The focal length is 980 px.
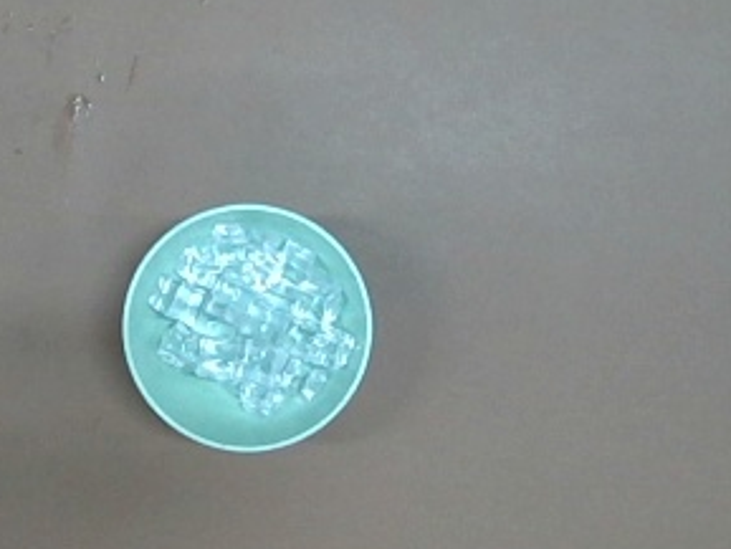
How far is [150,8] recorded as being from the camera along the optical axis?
0.556 metres

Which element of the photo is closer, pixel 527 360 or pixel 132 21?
pixel 132 21

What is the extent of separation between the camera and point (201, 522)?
1.913 feet

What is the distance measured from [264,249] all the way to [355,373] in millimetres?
86

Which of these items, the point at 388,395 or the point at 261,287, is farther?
the point at 388,395

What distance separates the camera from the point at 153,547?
582mm

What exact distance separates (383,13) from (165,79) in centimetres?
13.2

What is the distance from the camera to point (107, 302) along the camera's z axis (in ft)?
1.860

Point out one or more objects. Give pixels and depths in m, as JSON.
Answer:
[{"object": "bowl", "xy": [140, 350], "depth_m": 0.539}]

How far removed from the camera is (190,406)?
55.0 cm

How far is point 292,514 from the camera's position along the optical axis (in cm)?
58.8

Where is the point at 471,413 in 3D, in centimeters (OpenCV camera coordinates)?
(6.2, 8.3, 59.4)

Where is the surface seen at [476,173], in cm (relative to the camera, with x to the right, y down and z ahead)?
(6.4, -5.9, 58.3)

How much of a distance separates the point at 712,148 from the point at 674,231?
0.175 ft

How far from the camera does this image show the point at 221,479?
58.2cm

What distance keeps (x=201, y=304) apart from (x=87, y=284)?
73 mm

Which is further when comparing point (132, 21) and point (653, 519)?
point (653, 519)

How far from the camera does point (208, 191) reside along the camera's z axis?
1.864 ft
